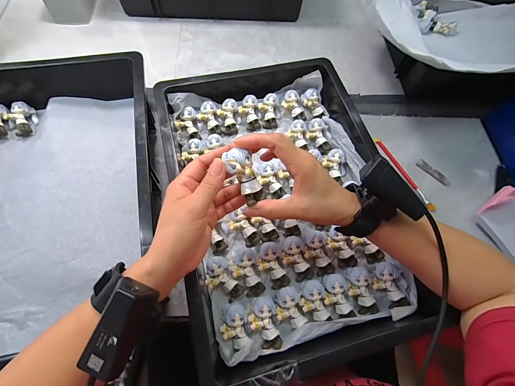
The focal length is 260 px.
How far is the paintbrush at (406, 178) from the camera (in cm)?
50.0
